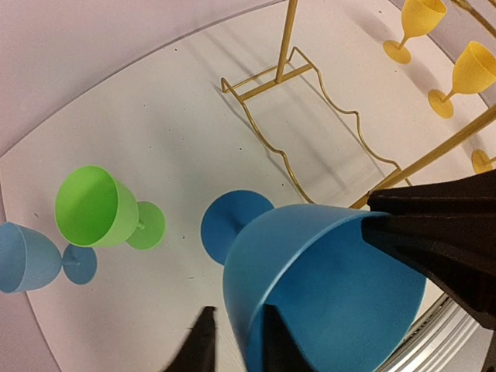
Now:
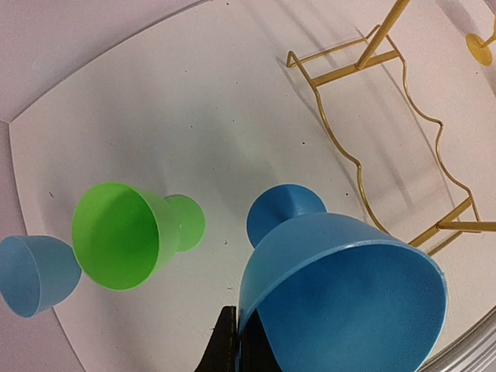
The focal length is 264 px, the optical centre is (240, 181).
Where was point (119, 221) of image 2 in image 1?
[92, 207]
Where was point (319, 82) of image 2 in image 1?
[245, 97]
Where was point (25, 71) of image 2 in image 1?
[14, 111]
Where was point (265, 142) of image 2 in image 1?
[209, 152]
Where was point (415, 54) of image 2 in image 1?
[333, 66]
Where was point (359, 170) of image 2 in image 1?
[285, 158]
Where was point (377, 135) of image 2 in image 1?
[304, 134]
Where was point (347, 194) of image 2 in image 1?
[283, 184]
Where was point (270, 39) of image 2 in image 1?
[209, 73]
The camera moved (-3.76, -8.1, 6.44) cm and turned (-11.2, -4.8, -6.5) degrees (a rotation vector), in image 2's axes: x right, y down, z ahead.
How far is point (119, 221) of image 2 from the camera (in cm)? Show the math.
Same point in image 1: (92, 207)
Lens distortion: too large to triangulate
Depth ~ 22.6 cm
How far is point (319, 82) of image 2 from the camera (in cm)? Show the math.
Same point in image 1: (245, 97)
Lens distortion: too large to triangulate
Depth ~ 29.6 cm
